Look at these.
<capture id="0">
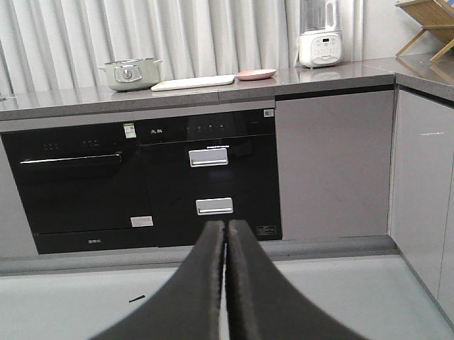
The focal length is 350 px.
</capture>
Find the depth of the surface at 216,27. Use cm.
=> about 189cm
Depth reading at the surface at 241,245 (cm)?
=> about 10cm
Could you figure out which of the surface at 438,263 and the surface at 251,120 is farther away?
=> the surface at 251,120
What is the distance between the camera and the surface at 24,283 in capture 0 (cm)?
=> about 169cm
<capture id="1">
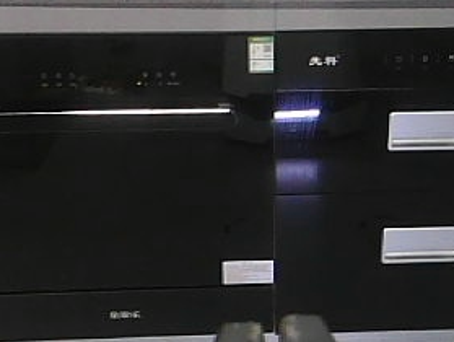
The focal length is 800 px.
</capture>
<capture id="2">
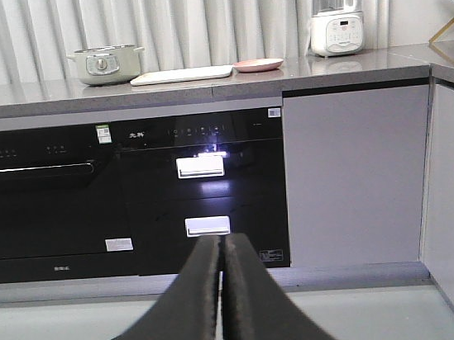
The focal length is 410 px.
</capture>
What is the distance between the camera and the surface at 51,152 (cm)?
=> about 144cm
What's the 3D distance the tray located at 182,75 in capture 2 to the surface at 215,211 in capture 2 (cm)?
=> about 55cm
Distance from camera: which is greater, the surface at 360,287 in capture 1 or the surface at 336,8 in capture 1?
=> the surface at 360,287 in capture 1
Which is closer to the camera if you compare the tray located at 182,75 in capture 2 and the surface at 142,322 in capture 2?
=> the surface at 142,322 in capture 2
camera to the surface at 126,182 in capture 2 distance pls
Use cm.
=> about 147cm
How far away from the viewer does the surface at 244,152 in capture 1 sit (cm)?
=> about 148cm
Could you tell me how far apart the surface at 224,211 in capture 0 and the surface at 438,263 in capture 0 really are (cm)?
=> about 82cm
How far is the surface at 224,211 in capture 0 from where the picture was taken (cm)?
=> about 156cm
